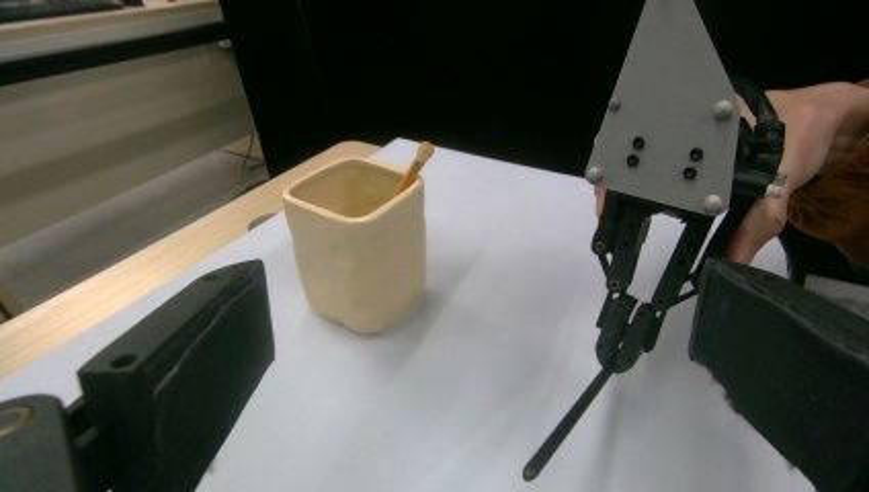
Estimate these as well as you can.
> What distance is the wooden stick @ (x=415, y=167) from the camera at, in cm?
32.3cm.
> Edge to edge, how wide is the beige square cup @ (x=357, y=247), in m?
0.098m.
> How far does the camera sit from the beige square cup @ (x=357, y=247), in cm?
29.6cm.
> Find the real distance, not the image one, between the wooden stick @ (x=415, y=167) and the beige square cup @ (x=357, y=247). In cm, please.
7.4cm.
